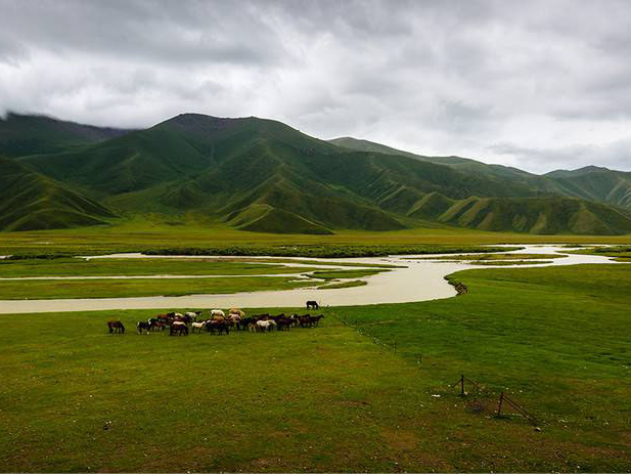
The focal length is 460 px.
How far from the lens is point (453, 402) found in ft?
59.8

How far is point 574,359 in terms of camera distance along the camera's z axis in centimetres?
2507

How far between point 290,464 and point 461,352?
16.3 meters

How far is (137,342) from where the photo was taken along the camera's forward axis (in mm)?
29136

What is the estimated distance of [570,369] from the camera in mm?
23152

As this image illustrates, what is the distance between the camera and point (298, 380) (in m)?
20.9

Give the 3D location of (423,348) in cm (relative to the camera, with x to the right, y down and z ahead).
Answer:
(655, 677, 2767)

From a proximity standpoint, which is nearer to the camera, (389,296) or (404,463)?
(404,463)

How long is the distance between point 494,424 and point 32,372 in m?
20.9

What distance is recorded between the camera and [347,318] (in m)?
38.6

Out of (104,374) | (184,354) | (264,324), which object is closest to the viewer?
(104,374)

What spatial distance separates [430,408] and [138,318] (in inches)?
1100

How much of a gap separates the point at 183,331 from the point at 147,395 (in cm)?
1427

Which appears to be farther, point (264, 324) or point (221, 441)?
point (264, 324)

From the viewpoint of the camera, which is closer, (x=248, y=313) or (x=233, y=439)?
(x=233, y=439)

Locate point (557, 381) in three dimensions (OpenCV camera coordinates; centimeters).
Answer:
(1109, 662, 2106)

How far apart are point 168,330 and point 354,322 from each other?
1451cm

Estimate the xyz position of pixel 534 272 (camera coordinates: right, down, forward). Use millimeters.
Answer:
(37884, 6273, 79618)

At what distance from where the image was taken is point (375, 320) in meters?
36.9

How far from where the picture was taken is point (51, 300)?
50214mm

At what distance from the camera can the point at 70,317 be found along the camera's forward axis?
3751cm

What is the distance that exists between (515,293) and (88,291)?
172 ft

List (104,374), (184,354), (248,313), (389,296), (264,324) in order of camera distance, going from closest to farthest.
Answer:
(104,374)
(184,354)
(264,324)
(248,313)
(389,296)
